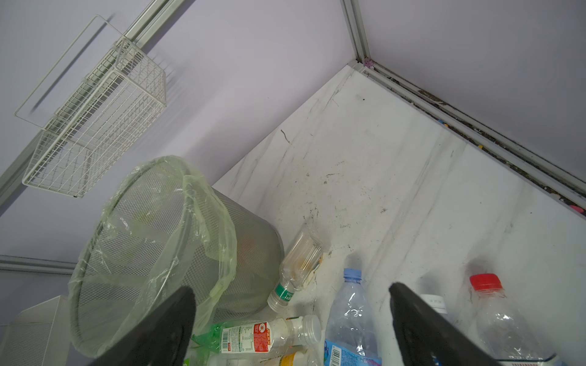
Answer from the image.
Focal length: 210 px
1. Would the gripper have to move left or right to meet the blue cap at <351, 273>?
For the blue cap at <351, 273>, it's right.
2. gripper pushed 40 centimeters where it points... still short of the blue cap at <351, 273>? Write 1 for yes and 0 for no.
0
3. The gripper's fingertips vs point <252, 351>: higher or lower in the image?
In the image, the gripper's fingertips appear higher than point <252, 351>.
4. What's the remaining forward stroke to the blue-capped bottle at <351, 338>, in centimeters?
12 centimeters from the fingertips.
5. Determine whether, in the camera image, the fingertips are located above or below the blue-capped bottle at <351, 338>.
In the camera image, the fingertips are above the blue-capped bottle at <351, 338>.
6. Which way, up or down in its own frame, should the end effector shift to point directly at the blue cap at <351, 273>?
Go down.
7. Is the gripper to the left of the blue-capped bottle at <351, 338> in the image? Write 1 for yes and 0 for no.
1
